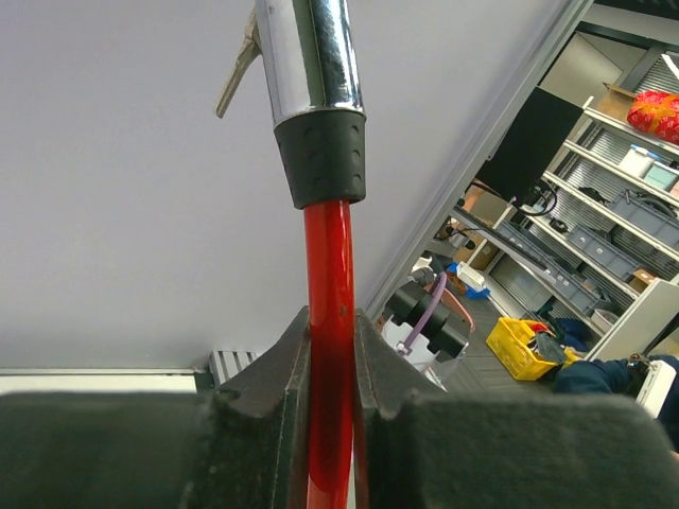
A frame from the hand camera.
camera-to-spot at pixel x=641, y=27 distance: 326cm
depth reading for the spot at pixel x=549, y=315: 348cm
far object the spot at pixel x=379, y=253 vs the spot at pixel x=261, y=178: The spot at pixel x=379, y=253
